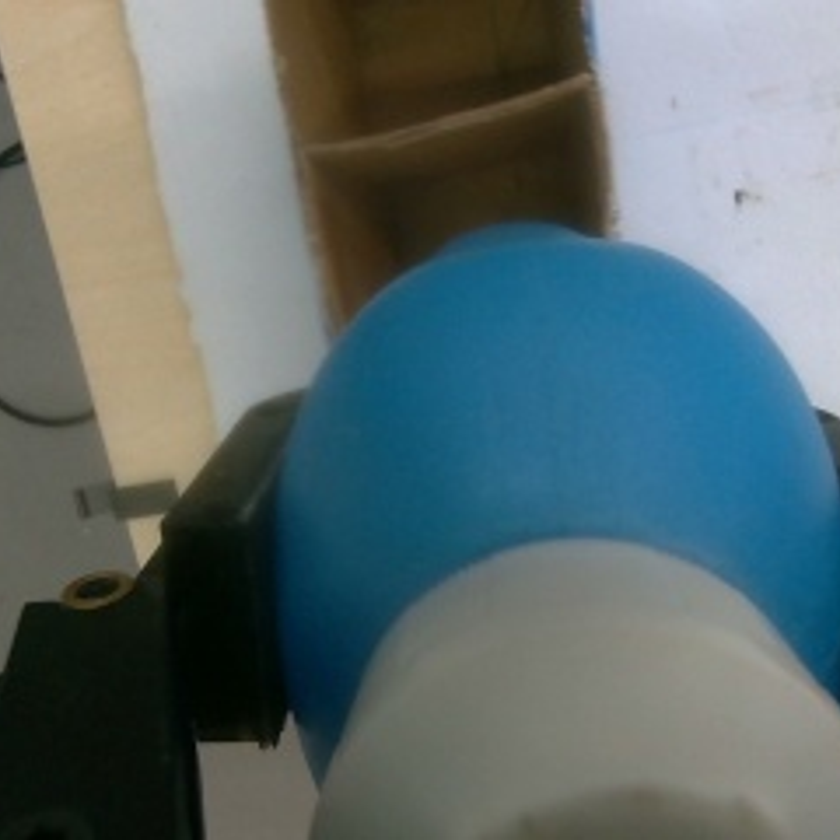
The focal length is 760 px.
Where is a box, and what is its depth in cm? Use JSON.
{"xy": [439, 89], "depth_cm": 38.7}
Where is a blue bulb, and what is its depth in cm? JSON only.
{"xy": [481, 467], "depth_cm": 6.8}
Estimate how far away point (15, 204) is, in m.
1.09
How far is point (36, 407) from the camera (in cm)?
114.1
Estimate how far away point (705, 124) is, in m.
0.38
